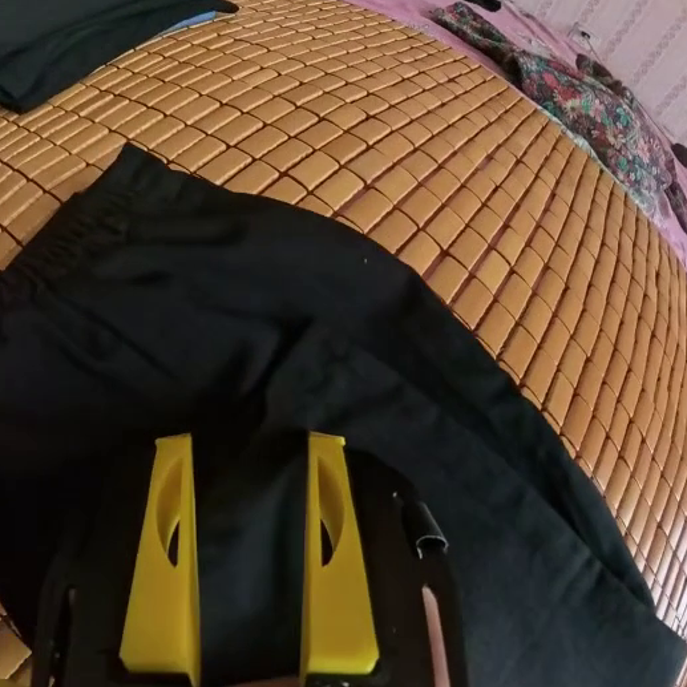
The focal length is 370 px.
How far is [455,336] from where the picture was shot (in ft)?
0.65

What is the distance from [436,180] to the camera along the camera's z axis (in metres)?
0.30

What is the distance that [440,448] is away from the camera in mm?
179

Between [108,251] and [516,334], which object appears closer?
[108,251]

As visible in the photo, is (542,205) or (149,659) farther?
(542,205)

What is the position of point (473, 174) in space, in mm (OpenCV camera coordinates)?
(121, -154, 326)

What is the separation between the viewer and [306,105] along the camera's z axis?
0.30 m

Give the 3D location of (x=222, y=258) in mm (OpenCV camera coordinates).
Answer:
(-55, -42, 170)

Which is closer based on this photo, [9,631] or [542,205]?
[9,631]

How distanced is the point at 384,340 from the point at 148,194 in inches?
5.84

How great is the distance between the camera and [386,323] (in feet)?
0.63

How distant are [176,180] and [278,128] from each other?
0.13 metres

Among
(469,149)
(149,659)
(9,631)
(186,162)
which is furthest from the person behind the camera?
(469,149)

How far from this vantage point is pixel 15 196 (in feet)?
0.65

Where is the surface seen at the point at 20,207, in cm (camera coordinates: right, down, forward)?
(-21.7, -11.4, 19.6)

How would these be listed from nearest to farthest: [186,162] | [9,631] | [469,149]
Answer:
[9,631], [186,162], [469,149]

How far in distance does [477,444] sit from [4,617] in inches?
10.60

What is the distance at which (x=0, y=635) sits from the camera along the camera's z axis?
0.09m

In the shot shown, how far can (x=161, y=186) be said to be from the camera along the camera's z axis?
18.7 centimetres

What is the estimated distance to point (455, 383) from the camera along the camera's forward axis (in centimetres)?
19.2

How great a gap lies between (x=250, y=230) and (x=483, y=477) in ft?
0.55

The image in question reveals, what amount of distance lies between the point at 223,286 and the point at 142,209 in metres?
0.07
